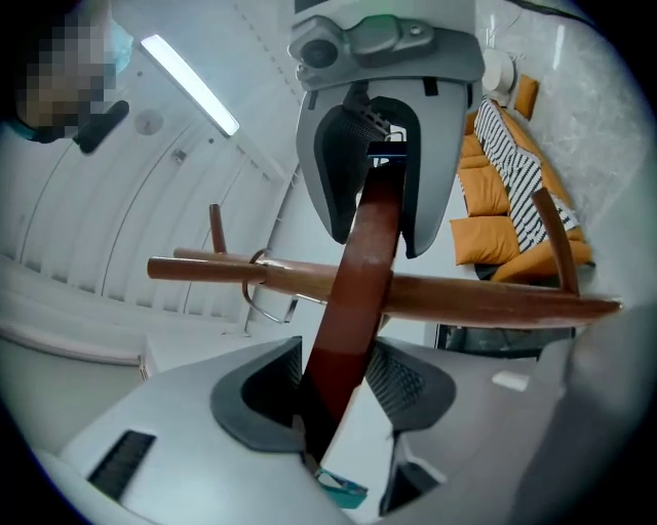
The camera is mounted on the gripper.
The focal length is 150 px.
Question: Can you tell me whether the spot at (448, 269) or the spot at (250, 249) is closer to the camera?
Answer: The spot at (448, 269), by the look of it.

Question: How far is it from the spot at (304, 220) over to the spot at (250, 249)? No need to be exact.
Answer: It comes to 70 centimeters.

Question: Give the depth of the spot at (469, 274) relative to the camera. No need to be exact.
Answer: 95 centimeters from the camera.

